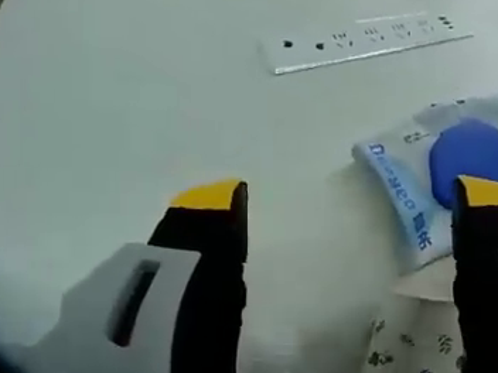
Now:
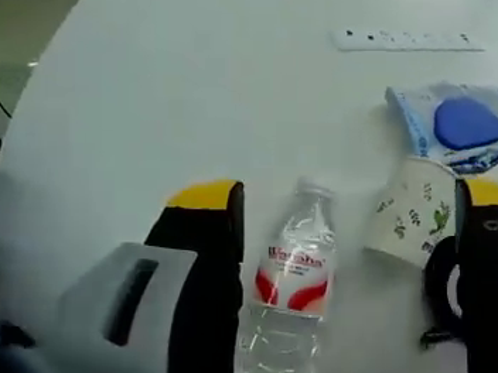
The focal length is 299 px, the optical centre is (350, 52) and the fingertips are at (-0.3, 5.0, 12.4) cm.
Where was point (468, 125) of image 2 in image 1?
[474, 158]
